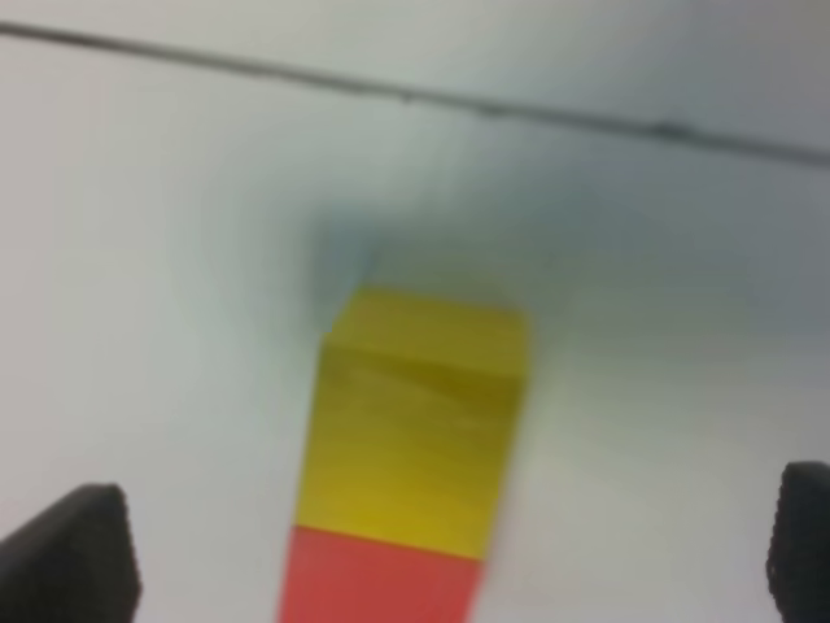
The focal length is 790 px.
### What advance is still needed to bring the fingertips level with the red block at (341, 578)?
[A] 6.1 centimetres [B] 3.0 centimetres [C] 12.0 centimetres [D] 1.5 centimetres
[B] 3.0 centimetres

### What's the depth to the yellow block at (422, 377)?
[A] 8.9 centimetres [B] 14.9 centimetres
[B] 14.9 centimetres

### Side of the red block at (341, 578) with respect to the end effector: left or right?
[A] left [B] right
[A] left

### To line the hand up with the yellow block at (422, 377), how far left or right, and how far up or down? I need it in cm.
left by 0.1 centimetres, then up by 0.5 centimetres

